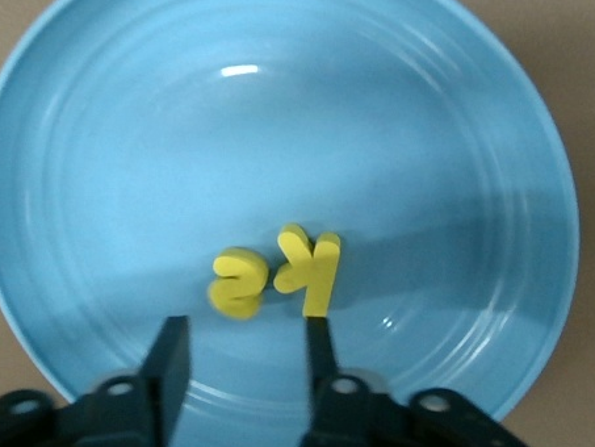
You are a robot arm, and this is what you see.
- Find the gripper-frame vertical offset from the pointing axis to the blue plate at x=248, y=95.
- 3.2 inches up
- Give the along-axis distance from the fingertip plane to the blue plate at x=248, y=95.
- 0.5 inches
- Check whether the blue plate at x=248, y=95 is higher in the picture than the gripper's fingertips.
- yes
